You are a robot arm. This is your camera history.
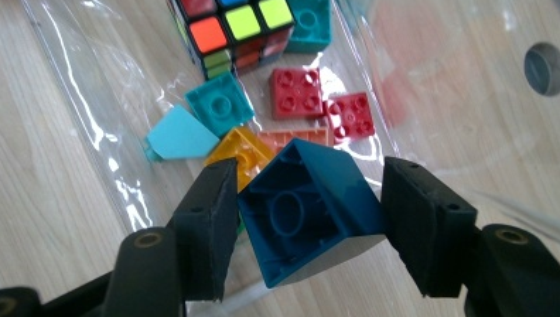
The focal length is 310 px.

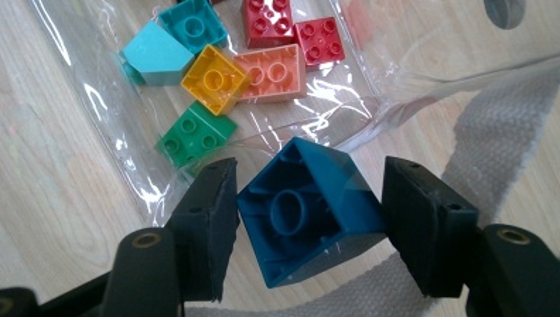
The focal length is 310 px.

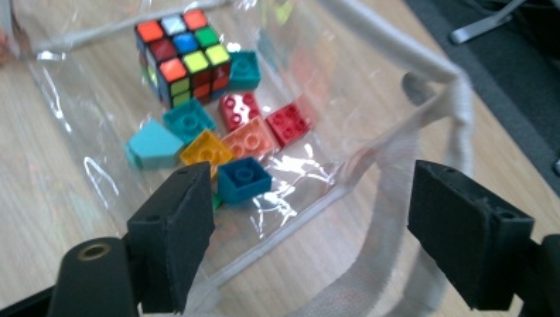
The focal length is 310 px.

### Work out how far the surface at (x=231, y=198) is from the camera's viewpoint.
23.6 cm

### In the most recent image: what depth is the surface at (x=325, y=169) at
30.4 cm

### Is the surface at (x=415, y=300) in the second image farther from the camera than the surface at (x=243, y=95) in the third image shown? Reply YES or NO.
NO

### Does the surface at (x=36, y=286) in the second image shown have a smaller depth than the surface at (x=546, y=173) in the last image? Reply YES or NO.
YES

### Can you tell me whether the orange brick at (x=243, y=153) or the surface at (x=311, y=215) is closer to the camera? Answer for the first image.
the surface at (x=311, y=215)

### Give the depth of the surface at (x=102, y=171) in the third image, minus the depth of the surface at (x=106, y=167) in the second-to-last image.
4.2 cm

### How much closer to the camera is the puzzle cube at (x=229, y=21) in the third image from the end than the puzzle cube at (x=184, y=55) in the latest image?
8.0 cm

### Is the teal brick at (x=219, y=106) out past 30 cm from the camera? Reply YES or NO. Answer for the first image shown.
NO

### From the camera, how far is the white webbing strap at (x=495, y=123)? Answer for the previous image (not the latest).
7.3 cm

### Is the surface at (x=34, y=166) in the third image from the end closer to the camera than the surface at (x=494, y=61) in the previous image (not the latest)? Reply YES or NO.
YES

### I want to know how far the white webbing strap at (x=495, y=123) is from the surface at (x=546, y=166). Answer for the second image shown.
30.1 cm

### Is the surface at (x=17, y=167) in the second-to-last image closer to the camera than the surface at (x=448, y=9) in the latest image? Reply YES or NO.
YES

